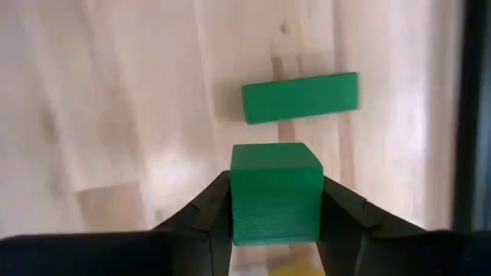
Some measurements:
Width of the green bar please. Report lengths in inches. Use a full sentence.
To grasp the green bar, the gripper must open about 0.9 inches.
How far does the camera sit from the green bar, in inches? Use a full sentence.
The range from the camera to the green bar is 6.1 inches.
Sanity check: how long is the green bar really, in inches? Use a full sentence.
The true length of the green bar, not its pixel size, is 3.0 inches.
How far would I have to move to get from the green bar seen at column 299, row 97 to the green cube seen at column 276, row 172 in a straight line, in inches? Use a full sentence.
In the real scene, the green bar and the green cube are separated by 3.4 inches, point to point.
